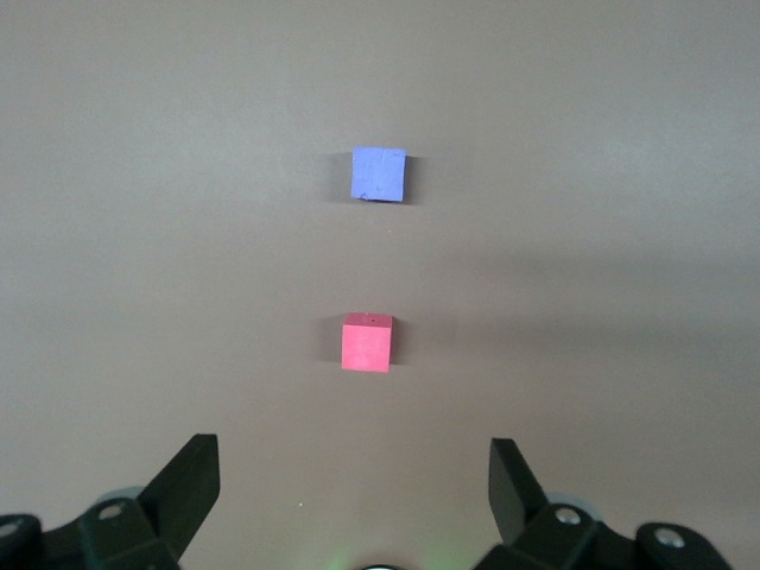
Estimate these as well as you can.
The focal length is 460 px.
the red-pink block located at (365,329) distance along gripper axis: 41.0cm
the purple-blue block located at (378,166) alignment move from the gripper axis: 0.3cm to the right, 17.2cm up
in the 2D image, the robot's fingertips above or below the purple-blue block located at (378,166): below
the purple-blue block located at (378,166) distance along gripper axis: 38.7cm
